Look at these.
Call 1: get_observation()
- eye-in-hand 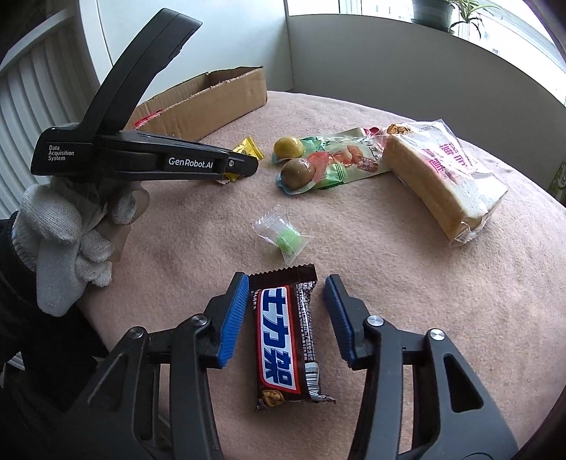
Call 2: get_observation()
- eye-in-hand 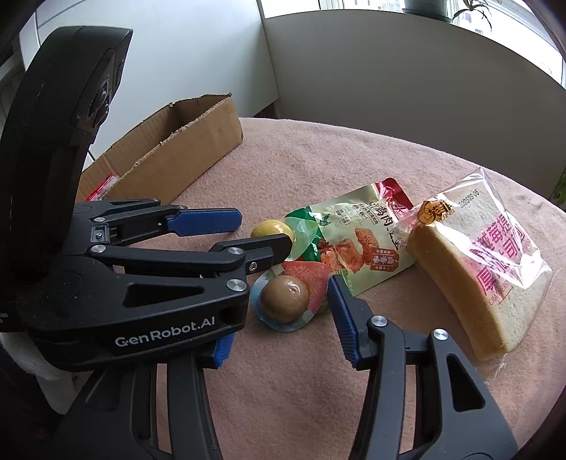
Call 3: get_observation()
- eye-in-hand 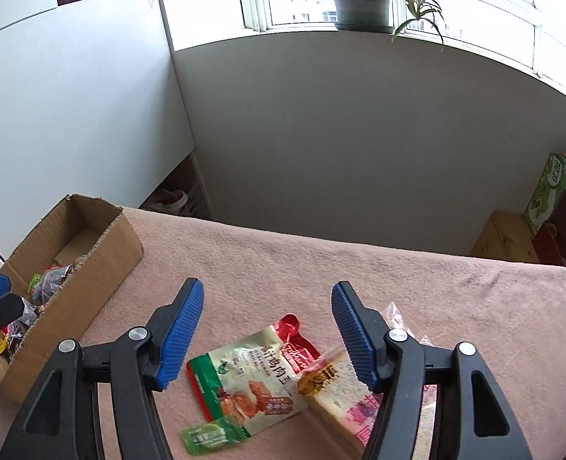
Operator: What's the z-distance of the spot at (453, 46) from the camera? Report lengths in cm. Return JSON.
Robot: {"result_cm": 35}
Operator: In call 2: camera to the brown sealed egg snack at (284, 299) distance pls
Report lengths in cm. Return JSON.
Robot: {"result_cm": 11}
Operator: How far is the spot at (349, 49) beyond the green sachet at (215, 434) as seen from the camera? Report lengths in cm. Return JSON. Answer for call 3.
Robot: {"result_cm": 31}
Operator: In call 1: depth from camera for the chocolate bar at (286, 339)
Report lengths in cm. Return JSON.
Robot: {"result_cm": 9}
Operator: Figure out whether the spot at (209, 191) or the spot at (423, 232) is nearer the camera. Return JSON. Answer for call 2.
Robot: {"result": "spot at (423, 232)"}
